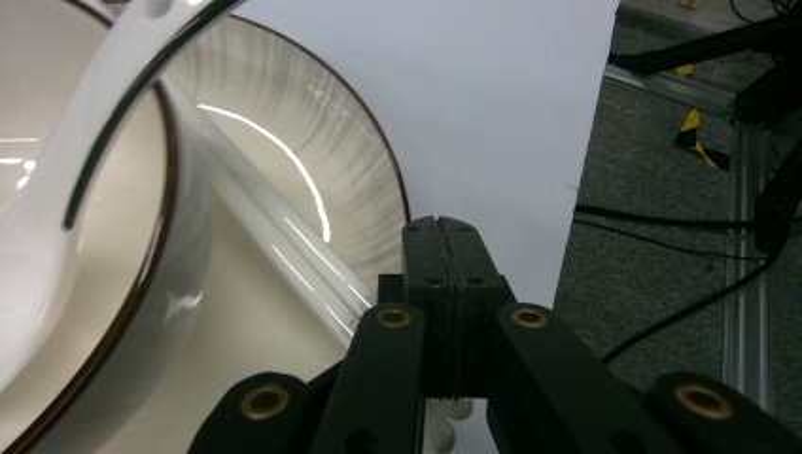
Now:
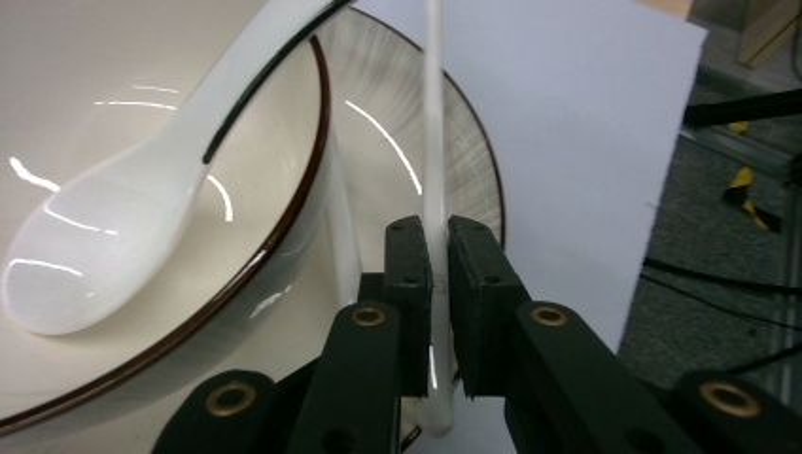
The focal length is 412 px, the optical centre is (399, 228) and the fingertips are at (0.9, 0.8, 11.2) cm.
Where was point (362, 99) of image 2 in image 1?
[266, 113]
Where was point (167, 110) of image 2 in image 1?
[27, 164]
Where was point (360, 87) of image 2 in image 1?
[262, 101]
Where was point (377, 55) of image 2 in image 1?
[274, 67]
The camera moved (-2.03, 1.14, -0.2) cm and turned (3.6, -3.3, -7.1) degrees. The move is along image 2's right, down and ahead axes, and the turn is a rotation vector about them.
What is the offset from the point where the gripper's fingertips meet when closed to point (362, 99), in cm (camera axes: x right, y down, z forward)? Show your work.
In image 1: (266, 113)
Lens distortion: small
Corrected for the turn = (266, 113) rotated by (-3.6, 3.3, 7.1) degrees = (307, 128)
Disparity in x = 307 − 362 = -55 px
Pixels from centre = 307 − 399 = -92 px
Depth = (focal length × move right − pixels from centre × move ahead) / disparity = (412 × (-2.03) − (-92) × (-0.2)) / (-55) = (-836.36 − 18.4) / (-55) = -854.76 / (-55) = 15.5 cm
Right of the camera = (x − centre x) × depth / focal length = (362 − 399) × 15.5 / 412 = -1.4 cm
Down from the camera = (y − centre y) × depth / focal length = (99 − 228) × 15.5 / 412 = -4.9 cm
From the fingertips = (right, down, depth) − fingertips = (-1.4, -4.9, 15.5) − (0.9, 0.8, 11.2) = (-2.3, -5.7, 4.3) cm
Between the fingers? no
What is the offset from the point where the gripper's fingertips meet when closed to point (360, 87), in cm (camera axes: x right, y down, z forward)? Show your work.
In image 1: (262, 101)
Lens distortion: small
Corrected for the turn = (262, 101) rotated by (-3.6, 3.3, 7.1) degrees = (305, 117)
Disparity in x = 305 − 360 = -55 px
Pixels from centre = 305 − 399 = -94 px
Depth = (focal length × move right − pixels from centre × move ahead) / disparity = (412 × (-2.03) − (-94) × (-0.2)) / (-55) = (-836.36 − 18.8) / (-55) = -855.16 / (-55) = 15.5 cm
Right of the camera = (x − centre x) × depth / focal length = (360 − 399) × 15.5 / 412 = -1.5 cm
Down from the camera = (y − centre y) × depth / focal length = (87 − 228) × 15.5 / 412 = -5.3 cm
From the fingertips = (right, down, depth) − fingertips = (-1.5, -5.3, 15.5) − (0.9, 0.8, 11.2) = (-2.4, -6.1, 4.3) cm
Between the fingers? no
